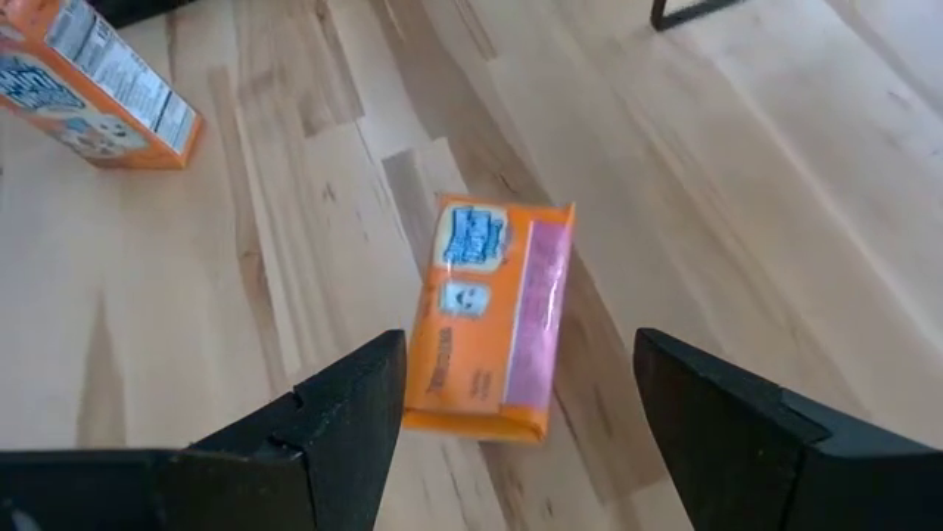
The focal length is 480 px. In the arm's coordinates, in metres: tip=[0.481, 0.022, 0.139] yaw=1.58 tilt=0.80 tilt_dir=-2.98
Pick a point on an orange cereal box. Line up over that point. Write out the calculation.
Orange cereal box: pixel (482, 348)
Going straight down, the gripper lands at: (532, 365)
Error right in the image ≈ -0.013 m
Error up in the image ≈ 0.004 m
Image right, in the arm's axes = (cos(yaw), sin(yaw)) = (cos(1.58), sin(1.58)) = (-0.009, 1.000)
Image up, in the arm's axes = (-sin(yaw), cos(yaw)) = (-1.000, -0.009)
Move = error right * image right + error up * image up = -0.013 * (-0.009, 1.000) + 0.004 * (-1.000, -0.009) = (-0.004, -0.013) m
Goal = tip + move = (0.481, 0.022) + (-0.004, -0.013) = (0.477, 0.009) m
Length of the move = sqrt((-0.004)^2 + (-0.013)^2) = 0.014 m
Lined up before moving (within 0.02 m)? 0.014 < 0.02, so yes
